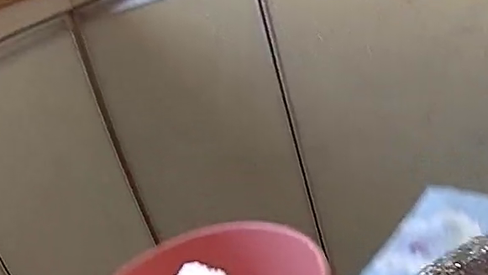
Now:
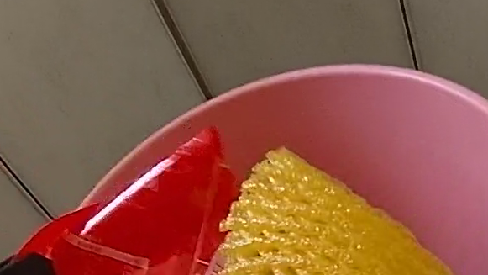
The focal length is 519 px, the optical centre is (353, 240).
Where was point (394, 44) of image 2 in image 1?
[302, 210]
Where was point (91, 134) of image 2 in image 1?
[73, 267]
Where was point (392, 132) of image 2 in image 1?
[267, 258]
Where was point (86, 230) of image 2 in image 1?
moved
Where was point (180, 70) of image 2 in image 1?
[140, 225]
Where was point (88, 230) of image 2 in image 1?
moved
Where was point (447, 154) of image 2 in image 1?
[292, 266]
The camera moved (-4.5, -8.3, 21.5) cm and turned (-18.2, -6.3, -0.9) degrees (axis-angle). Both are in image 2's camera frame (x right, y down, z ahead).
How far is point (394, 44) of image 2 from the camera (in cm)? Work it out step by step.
Match in image 1: (302, 210)
Lens distortion: too large to triangulate
Estimated depth ≈ 67.7 cm
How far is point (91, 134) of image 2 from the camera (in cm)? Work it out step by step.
Match in image 1: (73, 267)
Lens distortion: too large to triangulate
Estimated depth ≈ 63.5 cm
